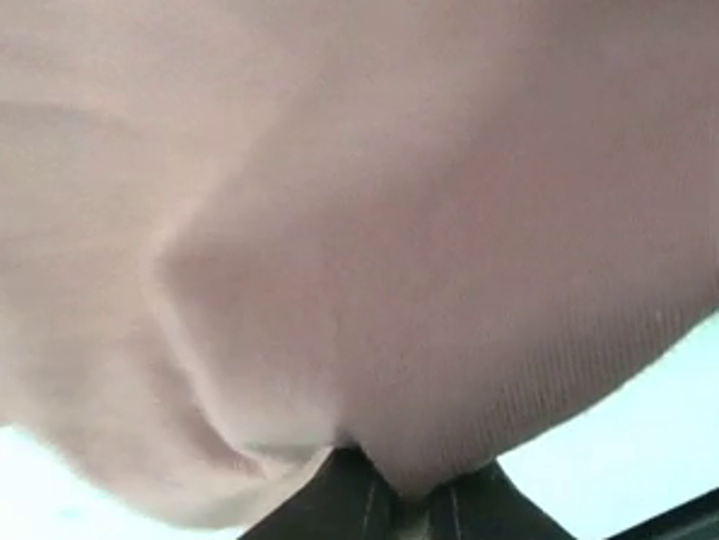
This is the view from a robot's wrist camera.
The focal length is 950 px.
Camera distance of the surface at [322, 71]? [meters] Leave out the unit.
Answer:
0.120
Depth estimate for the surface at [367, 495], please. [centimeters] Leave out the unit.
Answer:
10.0
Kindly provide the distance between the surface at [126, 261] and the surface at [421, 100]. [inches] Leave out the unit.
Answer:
2.4
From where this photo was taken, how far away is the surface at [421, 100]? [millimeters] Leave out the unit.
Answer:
119
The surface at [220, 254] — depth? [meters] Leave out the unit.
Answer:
0.144
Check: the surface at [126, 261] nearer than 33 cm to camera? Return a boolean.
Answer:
True
